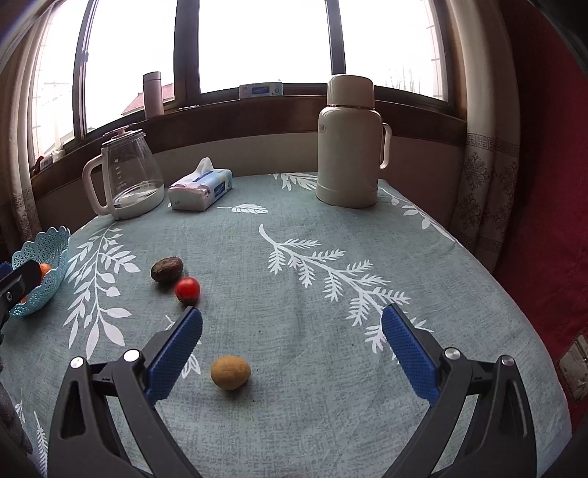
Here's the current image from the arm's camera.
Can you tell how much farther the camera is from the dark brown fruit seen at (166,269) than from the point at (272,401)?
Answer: 9.8 centimeters.
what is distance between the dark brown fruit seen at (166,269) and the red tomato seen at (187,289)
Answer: 4.7 centimeters.
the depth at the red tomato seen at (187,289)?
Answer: 20.7 centimeters.
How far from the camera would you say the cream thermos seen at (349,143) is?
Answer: 35.1 centimeters.
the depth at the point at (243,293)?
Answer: 22.8 centimeters.
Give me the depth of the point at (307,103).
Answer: 56.2 centimeters.
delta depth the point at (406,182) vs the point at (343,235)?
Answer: 39.9 centimeters.
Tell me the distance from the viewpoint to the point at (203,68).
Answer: 58.3 centimeters.
